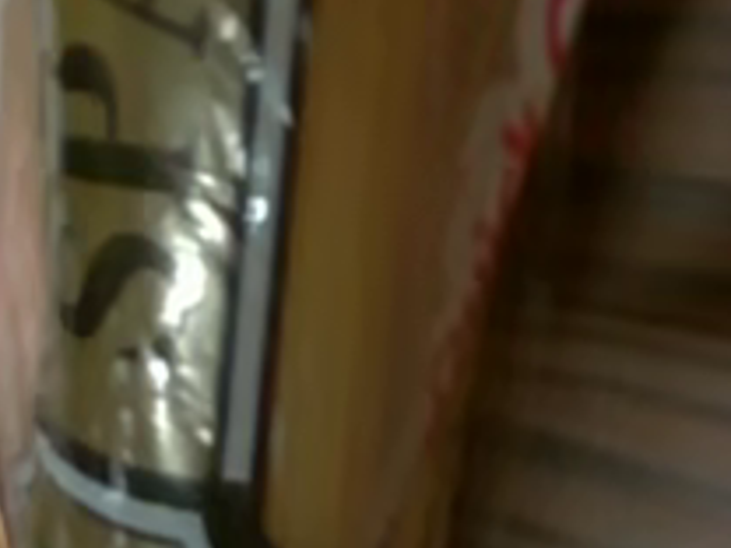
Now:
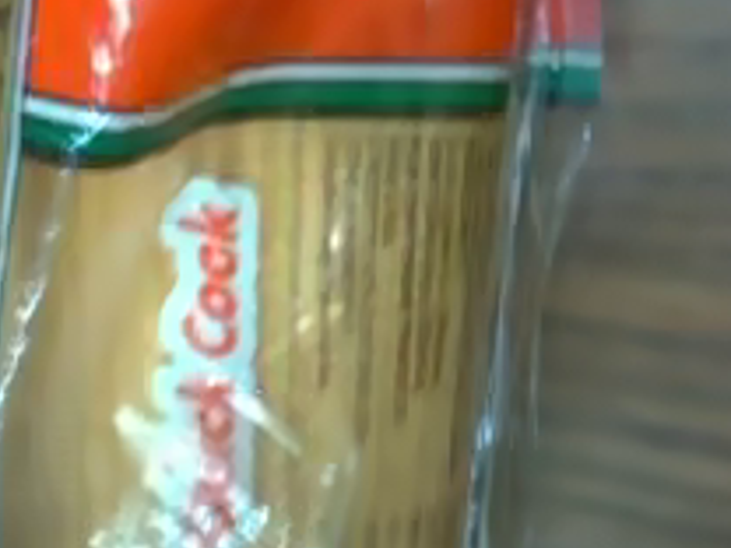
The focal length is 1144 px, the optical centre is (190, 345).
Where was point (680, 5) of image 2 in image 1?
out of view
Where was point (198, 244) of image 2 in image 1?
out of view
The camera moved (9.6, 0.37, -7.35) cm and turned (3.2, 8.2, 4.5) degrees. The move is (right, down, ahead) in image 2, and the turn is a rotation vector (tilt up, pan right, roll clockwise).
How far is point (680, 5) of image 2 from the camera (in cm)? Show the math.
Same point in image 1: out of view, so can't triangulate
Depth: about 14.5 cm
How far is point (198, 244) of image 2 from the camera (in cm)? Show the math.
Same point in image 1: out of view, so can't triangulate
Depth: about 10.7 cm
